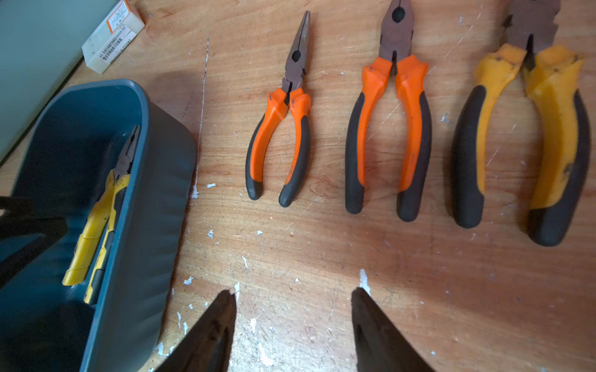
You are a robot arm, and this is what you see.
What's the left-right, up-down, front-back correction to get the jaws on the teal storage box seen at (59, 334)?
23 cm to the left, 13 cm down, 6 cm forward

If we only count the gripper's forward direction, how far is the pliers seen at (396, 61) from the fingertips?
12 cm

Could you tell me the side and height adjustment to line the gripper up with the pliers seen at (396, 61)?
8 cm to the right, 9 cm up

